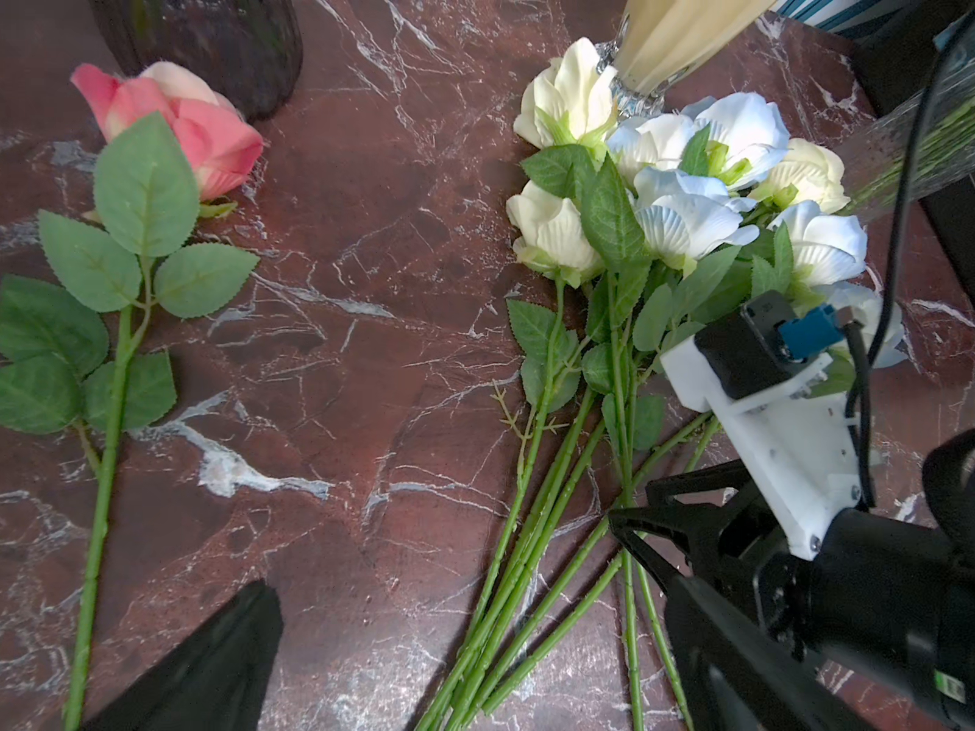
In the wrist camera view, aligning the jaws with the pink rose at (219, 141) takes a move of 0.129 m left and 0.089 m up.
